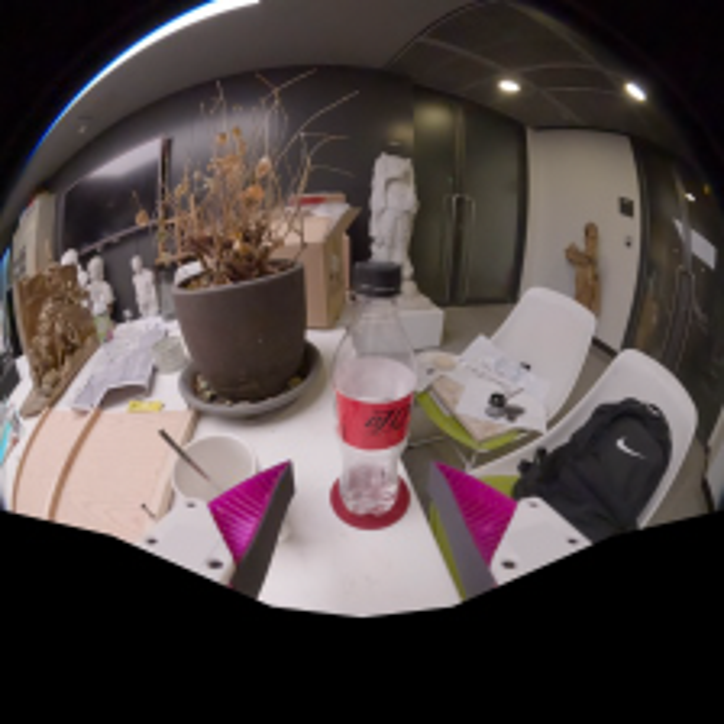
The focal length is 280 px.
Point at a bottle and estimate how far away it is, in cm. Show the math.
Pixel: (373, 376)
Edge pixels: (337, 389), (412, 389)
Size in pixels = 412 - 337 = 75 px
Actual size ≈ 5.0 cm
Distance from the camera = focal length · actual size / size in pixels = 280 · 5.0 / 75 = 18.7 cm
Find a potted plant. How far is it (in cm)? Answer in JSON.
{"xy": [244, 318], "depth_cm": 34.5}
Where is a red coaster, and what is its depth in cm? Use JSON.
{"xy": [402, 505], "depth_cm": 27.9}
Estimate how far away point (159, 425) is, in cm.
36.8
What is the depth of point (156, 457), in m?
0.307
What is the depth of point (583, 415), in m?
0.586
